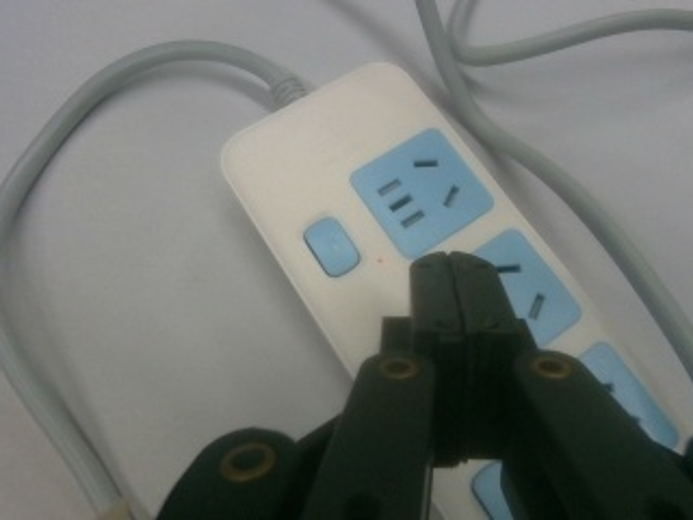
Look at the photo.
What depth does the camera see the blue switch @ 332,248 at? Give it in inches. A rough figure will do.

6 inches

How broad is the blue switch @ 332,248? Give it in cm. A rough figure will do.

1 centimeter

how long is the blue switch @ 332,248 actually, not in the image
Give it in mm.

18 millimeters

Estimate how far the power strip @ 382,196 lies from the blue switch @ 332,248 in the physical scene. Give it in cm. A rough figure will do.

2 centimeters

